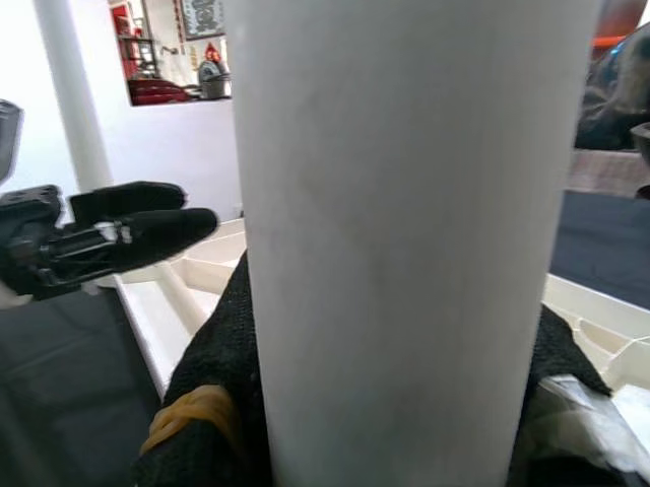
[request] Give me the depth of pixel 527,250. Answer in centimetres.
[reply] 5.4 cm.
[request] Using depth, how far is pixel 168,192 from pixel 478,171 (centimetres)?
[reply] 26.0 cm.
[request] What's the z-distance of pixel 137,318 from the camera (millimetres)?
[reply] 375 mm.
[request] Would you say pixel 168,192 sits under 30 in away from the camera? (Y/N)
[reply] Y.
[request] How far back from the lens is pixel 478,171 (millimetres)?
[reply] 48 mm.
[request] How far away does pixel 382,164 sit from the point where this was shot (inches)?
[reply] 1.9 in.
